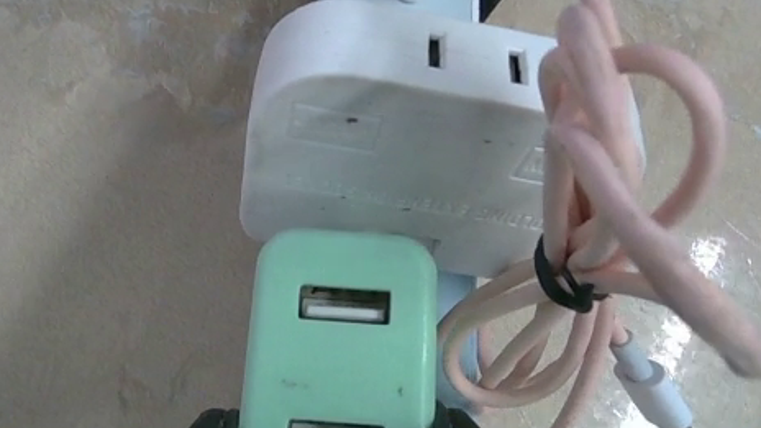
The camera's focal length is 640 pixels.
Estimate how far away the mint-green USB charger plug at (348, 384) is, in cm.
8.5
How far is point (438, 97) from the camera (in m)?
0.09
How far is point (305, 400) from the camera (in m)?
0.08
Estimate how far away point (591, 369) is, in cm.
10.3
